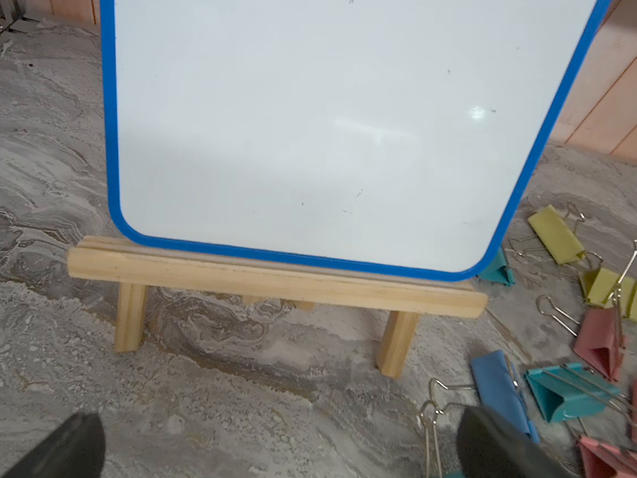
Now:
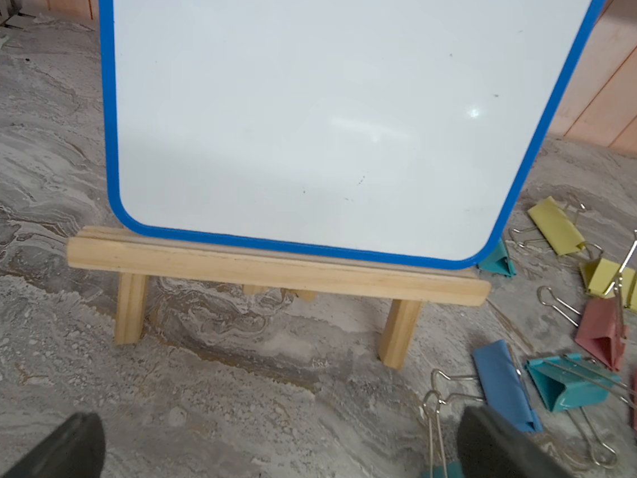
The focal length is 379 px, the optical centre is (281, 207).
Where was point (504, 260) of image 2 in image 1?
[503, 269]
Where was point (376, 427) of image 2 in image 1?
[374, 436]
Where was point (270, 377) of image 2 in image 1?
[268, 385]
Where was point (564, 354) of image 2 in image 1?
[564, 363]
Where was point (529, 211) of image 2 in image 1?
[529, 219]
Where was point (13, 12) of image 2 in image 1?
[17, 16]
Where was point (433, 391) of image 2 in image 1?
[430, 401]
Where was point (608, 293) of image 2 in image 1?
[607, 303]
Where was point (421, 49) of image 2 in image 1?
[419, 64]
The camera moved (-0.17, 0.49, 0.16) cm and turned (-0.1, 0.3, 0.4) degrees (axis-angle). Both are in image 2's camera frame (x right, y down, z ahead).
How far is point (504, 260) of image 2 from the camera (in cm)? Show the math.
Same point in image 1: (503, 269)
Lens distortion: small
Without the rotation = (503, 269) rotated by (0.1, -0.3, -0.4) degrees = (501, 267)
Shift in y = 267 - 260 = 7 px, too small to triangulate
Depth by eye: about 33.3 cm
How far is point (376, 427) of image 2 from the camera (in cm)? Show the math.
Same point in image 1: (374, 436)
Lens distortion: small, but non-square pixels can throw off triangulation
Depth by eye: about 23.6 cm
